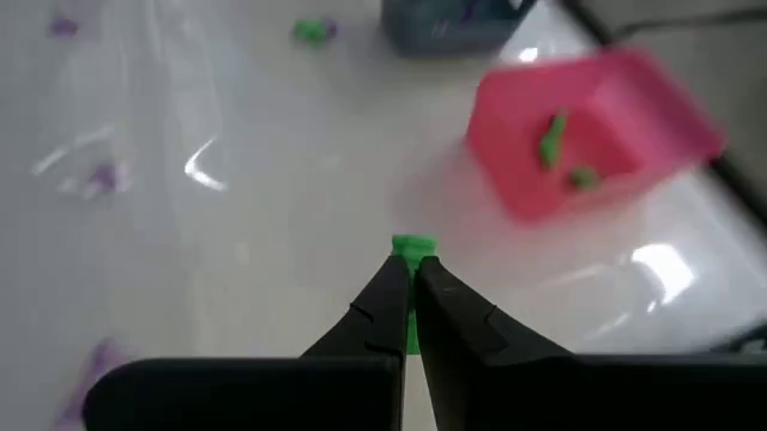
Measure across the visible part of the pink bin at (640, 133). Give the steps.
Real size ~ 19.4 cm
Edges: (476, 156), (690, 100)
Size in pixels = sqrt((690 - 476)**2 + (156 - 100)**2) = 221 px
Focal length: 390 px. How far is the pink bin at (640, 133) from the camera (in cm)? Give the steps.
Distance = focal length * real size / size in pixels = 390 * 19.4 / 221 = 34.2 cm
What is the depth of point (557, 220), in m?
0.338
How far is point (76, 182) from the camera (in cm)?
28.6
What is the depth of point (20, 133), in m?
0.298
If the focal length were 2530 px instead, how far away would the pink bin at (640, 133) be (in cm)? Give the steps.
Distance = focal length * real size / size in pixels = 2530 * 19.4 / 221 = 222.1 cm
